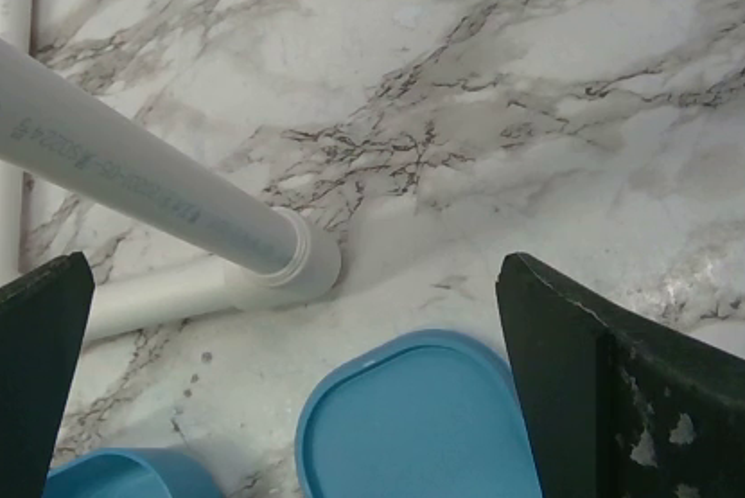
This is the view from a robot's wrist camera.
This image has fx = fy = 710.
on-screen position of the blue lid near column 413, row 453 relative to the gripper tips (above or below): below
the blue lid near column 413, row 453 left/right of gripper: right
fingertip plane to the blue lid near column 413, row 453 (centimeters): 1.7
